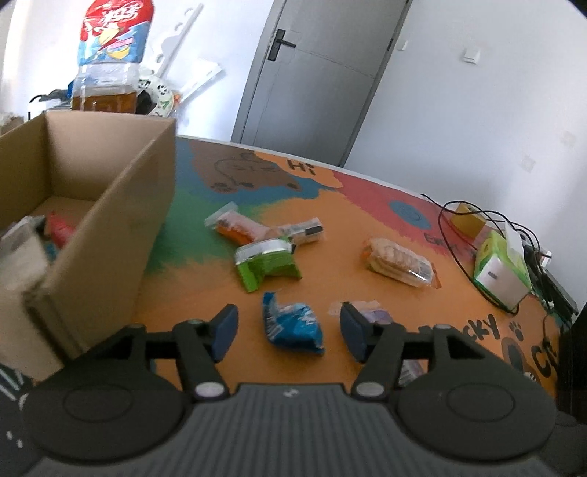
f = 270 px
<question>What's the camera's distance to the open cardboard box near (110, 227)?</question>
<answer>about 10.2 cm</answer>
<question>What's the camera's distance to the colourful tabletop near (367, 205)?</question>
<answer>about 44.6 cm</answer>
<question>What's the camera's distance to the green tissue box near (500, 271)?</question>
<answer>about 32.9 cm</answer>
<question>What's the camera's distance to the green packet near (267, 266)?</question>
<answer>about 22.5 cm</answer>
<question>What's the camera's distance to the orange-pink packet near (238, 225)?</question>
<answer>about 25.6 cm</answer>
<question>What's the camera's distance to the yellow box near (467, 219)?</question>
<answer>about 51.4 cm</answer>
